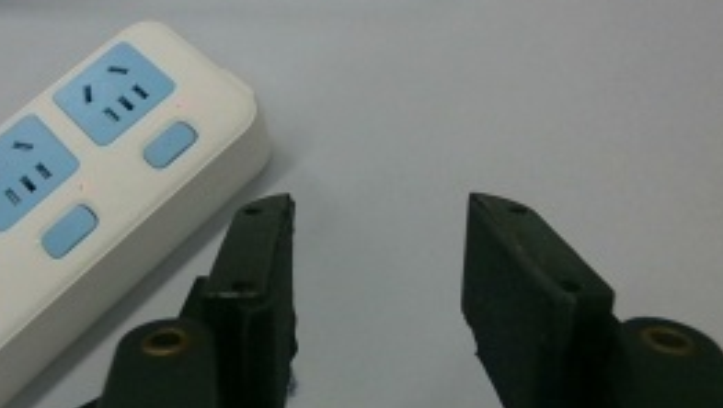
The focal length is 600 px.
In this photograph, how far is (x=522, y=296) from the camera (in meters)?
0.082

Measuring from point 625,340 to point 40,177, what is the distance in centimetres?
18.6

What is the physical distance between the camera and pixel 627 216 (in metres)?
0.205

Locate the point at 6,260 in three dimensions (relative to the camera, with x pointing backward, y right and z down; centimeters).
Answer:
(-18.2, -11.1, 1.8)

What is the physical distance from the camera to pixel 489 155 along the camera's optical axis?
219mm

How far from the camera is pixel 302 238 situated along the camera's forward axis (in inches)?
8.25

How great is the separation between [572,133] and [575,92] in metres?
0.019

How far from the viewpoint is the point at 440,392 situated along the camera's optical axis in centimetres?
18.4

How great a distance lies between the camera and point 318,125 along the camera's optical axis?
0.756 ft

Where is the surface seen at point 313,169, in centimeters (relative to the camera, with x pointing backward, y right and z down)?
(-22.2, -1.8, -1.3)

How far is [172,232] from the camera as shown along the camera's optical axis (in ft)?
0.657

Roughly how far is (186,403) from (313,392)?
131 mm

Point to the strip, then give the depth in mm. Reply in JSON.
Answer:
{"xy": [6, 230], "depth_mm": 186}

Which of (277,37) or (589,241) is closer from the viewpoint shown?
(589,241)

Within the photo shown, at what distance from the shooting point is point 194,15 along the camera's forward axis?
0.262 meters

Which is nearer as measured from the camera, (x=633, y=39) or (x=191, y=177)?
(x=191, y=177)
